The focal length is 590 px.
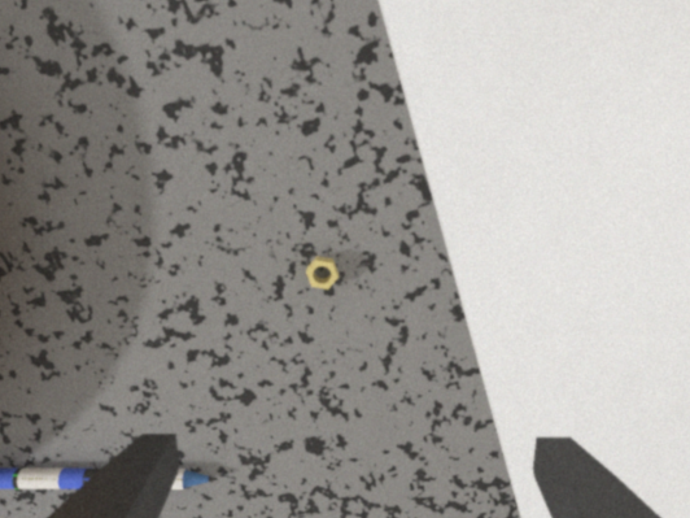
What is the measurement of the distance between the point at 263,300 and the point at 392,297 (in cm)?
4.6

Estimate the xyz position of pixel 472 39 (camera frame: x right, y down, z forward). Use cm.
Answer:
(3.9, -6.7, 18.2)

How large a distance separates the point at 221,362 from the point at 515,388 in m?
0.11

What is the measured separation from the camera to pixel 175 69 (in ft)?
0.61

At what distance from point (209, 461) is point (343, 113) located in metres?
0.14

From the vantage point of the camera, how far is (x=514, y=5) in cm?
17.9

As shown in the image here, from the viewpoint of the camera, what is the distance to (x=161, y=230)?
7.91 inches

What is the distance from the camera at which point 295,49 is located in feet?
0.60

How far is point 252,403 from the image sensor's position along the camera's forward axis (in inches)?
8.68

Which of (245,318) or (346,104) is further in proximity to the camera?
(245,318)

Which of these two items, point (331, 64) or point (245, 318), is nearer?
point (331, 64)

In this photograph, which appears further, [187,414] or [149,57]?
[187,414]

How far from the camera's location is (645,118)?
18.8 cm

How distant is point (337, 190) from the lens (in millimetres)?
196

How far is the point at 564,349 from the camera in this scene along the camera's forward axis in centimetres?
21.3

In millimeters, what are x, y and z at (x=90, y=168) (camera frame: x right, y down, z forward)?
(-84, -30, 195)

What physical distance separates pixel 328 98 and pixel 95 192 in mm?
84
